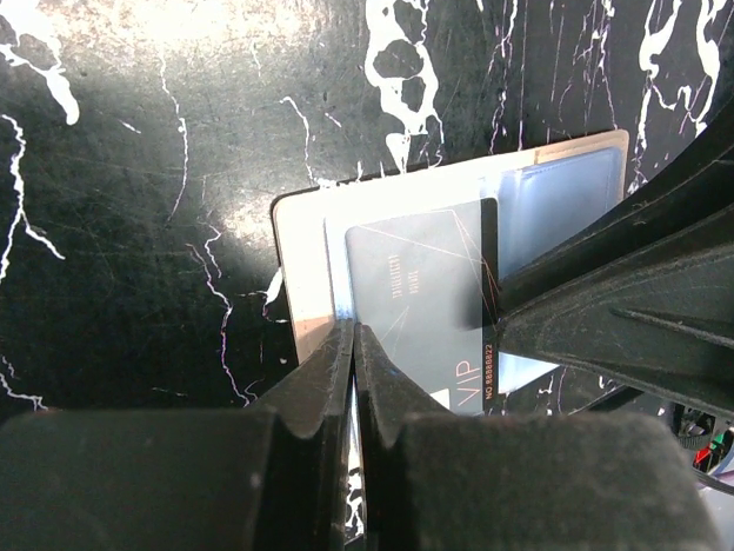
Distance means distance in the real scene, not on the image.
The distance from the point at [505, 528] to the point at [59, 253] is 12 centimetres.
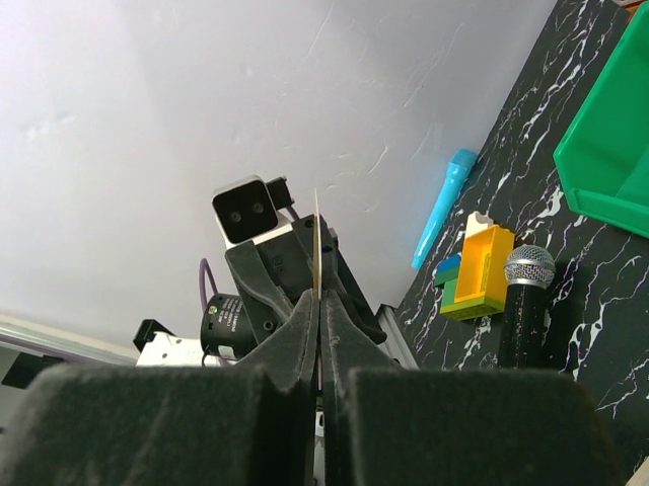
The distance from the point at [349, 360] to the point at [219, 158] is 68 centimetres.
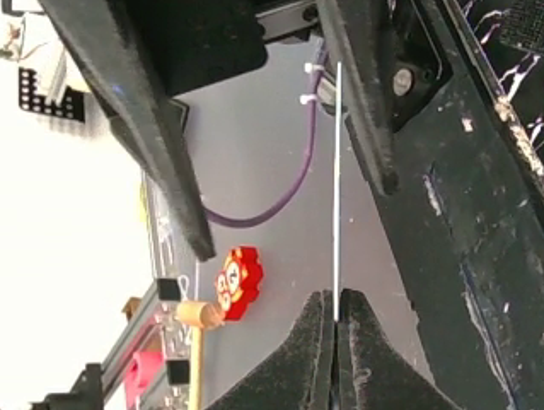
The distance from the point at [503, 222] to the point at [196, 207] is 26 centimetres.
